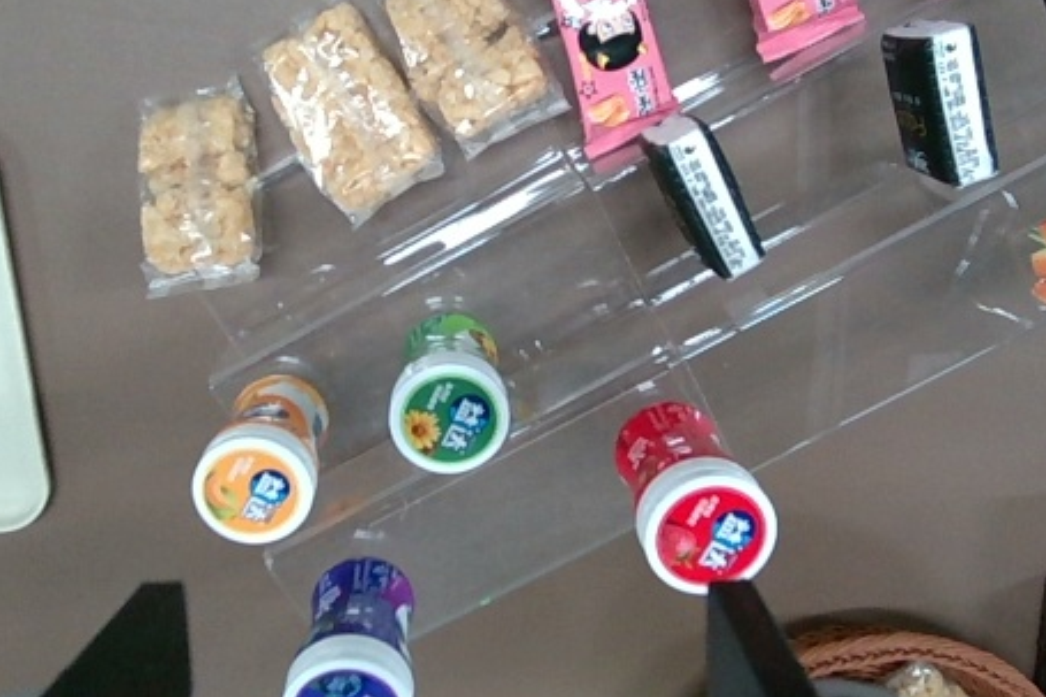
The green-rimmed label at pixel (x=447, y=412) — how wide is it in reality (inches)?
Roughly 1.6 in
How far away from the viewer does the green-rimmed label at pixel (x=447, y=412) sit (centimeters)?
Roughly 40.4 cm
